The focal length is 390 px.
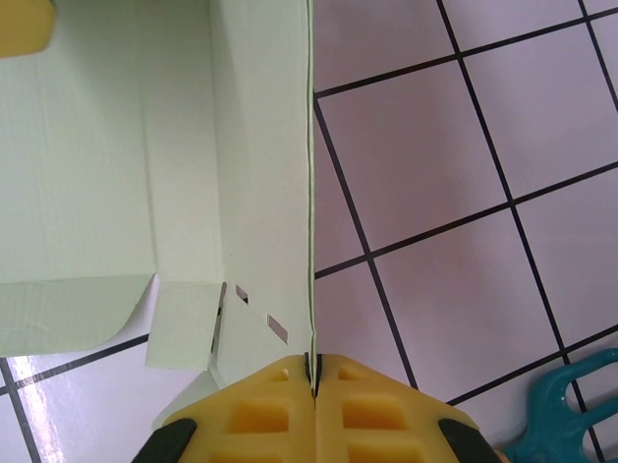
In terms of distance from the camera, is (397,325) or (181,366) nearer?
(181,366)

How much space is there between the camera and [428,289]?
0.762 feet

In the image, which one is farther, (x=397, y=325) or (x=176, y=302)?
(x=397, y=325)

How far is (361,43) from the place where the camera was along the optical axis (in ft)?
0.78

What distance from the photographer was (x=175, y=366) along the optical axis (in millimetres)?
196

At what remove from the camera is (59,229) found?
19.4 cm

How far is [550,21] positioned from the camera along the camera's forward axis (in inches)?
10.21

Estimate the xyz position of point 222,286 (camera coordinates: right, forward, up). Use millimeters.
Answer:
(-45, 204, -29)

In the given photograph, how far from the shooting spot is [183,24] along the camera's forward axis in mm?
192

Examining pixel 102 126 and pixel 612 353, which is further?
pixel 612 353

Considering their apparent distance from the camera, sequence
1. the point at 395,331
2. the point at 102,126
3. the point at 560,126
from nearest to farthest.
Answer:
the point at 102,126, the point at 395,331, the point at 560,126

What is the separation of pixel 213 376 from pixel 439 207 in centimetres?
16.1

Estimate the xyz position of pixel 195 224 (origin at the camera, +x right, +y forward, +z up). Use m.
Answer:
(-0.059, 0.201, 0.004)

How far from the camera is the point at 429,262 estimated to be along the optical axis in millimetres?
234

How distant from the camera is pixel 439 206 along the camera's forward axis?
23.7 centimetres

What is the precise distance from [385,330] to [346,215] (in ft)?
0.23

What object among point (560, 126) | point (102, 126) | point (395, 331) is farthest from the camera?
point (560, 126)

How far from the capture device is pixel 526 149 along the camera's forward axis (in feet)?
0.82

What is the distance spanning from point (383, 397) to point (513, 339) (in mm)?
206

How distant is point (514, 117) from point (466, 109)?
3.4 cm

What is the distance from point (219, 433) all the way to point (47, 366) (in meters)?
0.19

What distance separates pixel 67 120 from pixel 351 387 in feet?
0.63

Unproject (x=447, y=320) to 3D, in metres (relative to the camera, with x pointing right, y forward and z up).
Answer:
(0.083, 0.232, -0.054)
